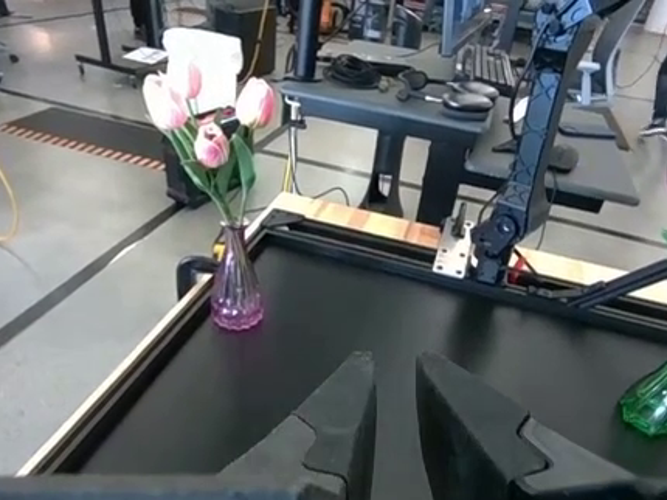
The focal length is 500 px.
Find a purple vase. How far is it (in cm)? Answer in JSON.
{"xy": [235, 300], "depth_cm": 63.8}
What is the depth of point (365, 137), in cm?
352.0
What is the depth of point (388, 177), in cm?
260.6
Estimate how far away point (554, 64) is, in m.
0.594
